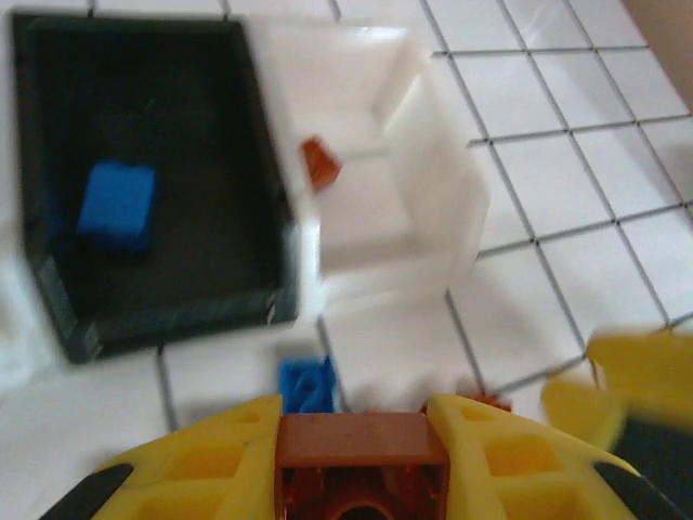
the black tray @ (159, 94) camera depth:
0.280 metres
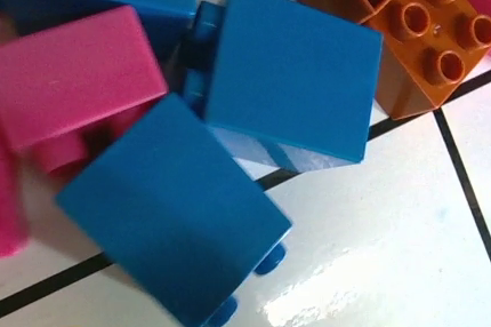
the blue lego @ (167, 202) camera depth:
0.089 metres
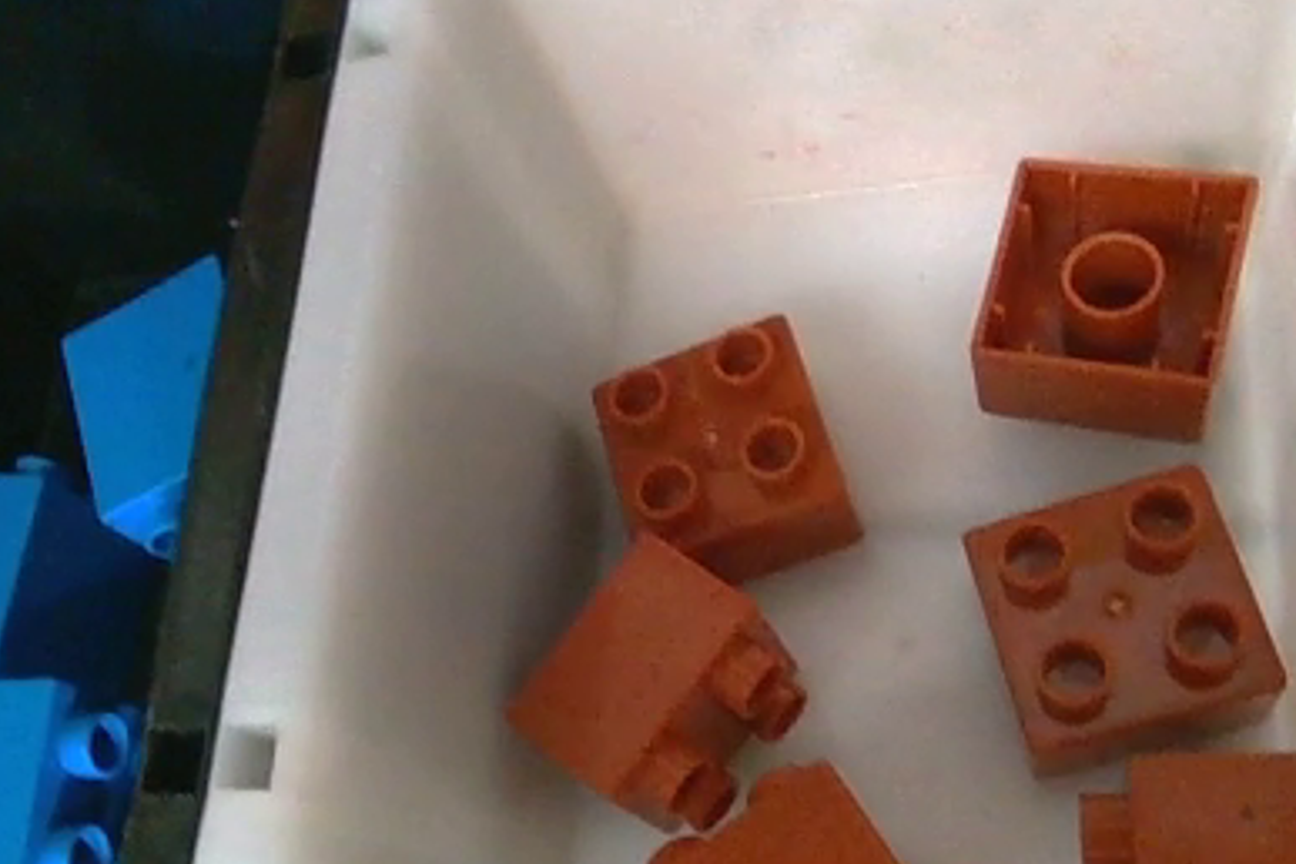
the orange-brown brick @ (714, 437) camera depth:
0.192 metres
